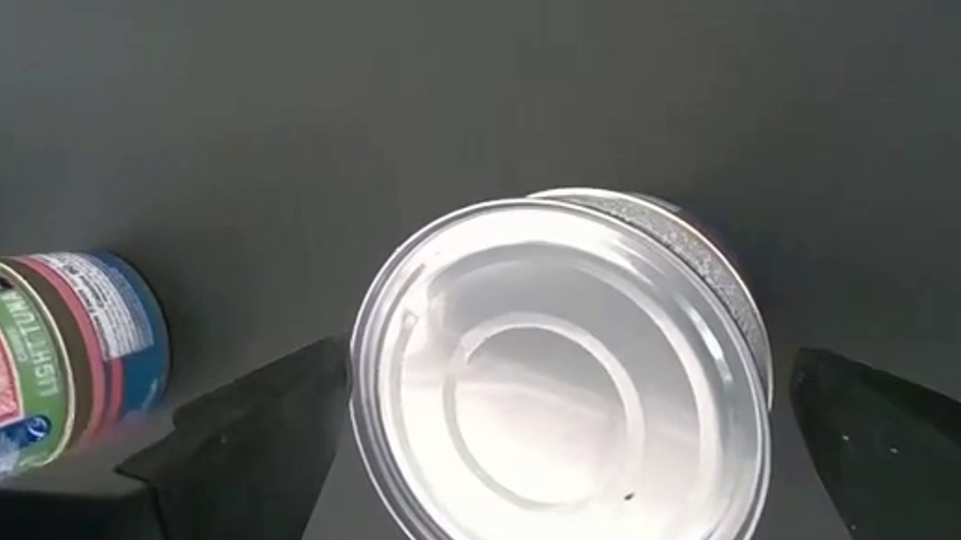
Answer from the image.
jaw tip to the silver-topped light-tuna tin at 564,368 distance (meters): 0.003
